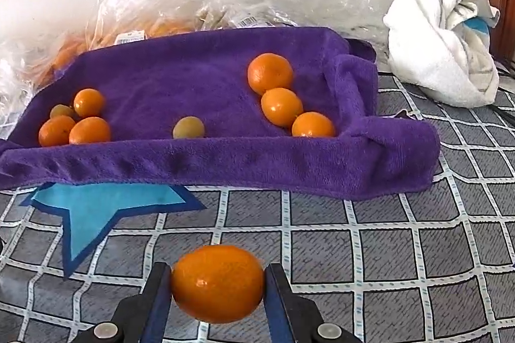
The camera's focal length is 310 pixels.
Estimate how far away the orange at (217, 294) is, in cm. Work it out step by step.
True span ~ 2.9 cm
Opposite edges: (217, 245), (217, 323)
Apparent span = 323 - 245 = 78 px
Distance from the camera = focal length * true span / apparent span = 310 * 2.9 / 78 = 11.5 cm
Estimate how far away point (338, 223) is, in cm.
18.5
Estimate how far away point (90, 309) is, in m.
0.174
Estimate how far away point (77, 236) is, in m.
0.219
